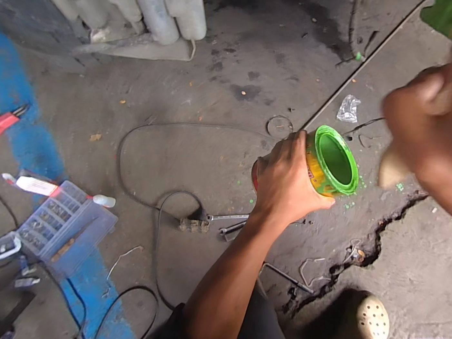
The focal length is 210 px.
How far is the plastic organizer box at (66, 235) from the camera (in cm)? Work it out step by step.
Endpoints: (91, 199), (38, 258)
Real size: about 24.6 cm
Size in pixels = sqrt((91 - 38)^2 + (258 - 199)^2) = 79 px
Distance from the camera = focal length * real size / size in pixels = 210 * 24.6 / 79 = 65.4 cm
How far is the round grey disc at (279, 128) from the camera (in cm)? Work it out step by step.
Endpoints: (265, 127), (293, 127)
Real size: about 10.4 cm
Size in pixels = 293 - 265 = 28 px
Distance from the camera = focal length * real size / size in pixels = 210 * 10.4 / 28 = 78.0 cm
